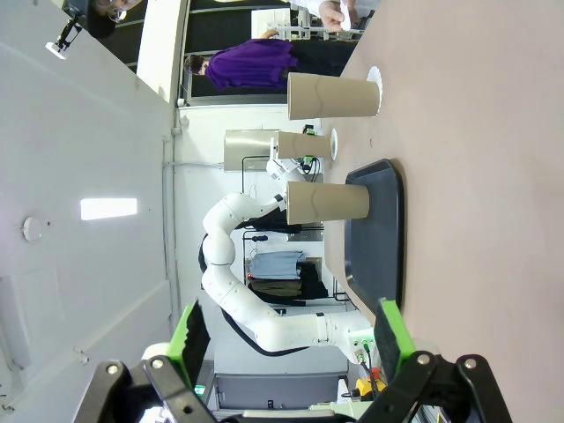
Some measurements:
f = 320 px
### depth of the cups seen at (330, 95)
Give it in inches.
~19.8 in.

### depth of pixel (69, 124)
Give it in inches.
~77.1 in.

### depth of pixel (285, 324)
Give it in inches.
~37.1 in.

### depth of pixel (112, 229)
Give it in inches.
~107.1 in.

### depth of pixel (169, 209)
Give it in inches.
~163.2 in.

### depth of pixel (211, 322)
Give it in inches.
~168.0 in.

